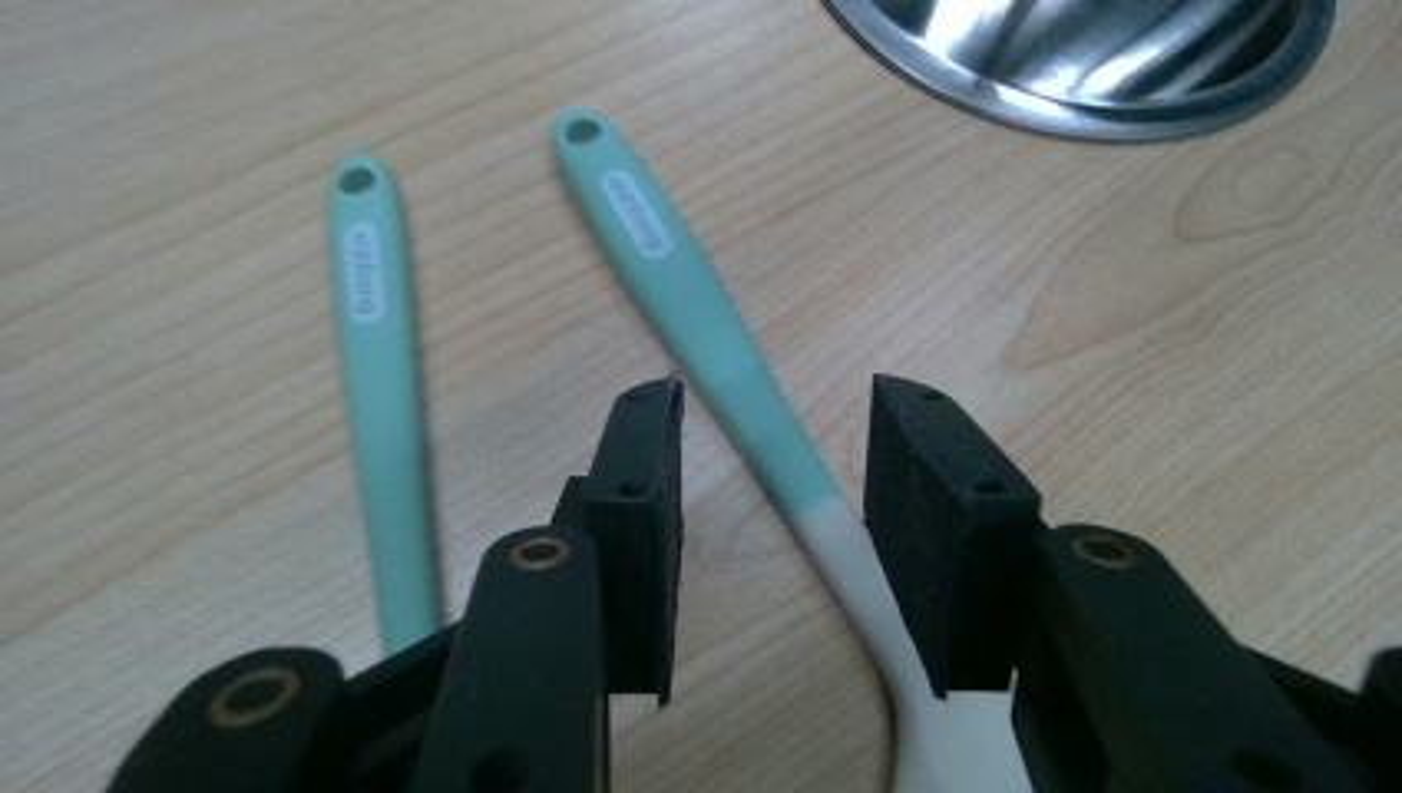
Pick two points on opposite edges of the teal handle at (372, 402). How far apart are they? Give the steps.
True size ≈ 1.3 cm
Endpoints: (348, 405), (417, 398)
Size in the image = √((417 - 348)² + (405 - 398)²) = 69 px
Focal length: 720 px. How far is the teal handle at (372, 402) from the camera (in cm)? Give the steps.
Depth = focal length × true size / size in the image = 720 × 1.3 / 69 = 13.6 cm
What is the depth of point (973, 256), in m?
0.16
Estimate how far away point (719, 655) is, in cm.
12.5
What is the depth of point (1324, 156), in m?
0.17
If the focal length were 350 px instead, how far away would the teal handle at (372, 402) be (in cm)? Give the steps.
Depth = focal length × true size / size in the image = 350 × 1.3 / 69 = 6.6 cm
